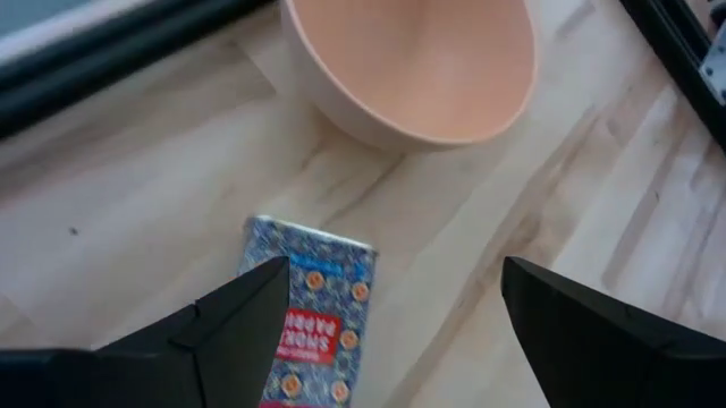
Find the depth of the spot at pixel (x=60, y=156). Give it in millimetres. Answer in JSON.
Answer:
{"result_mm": 173}
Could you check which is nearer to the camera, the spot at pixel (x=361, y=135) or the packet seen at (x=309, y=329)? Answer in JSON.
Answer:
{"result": "packet seen at (x=309, y=329)"}
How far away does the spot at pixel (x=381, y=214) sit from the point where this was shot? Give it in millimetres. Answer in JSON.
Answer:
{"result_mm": 235}
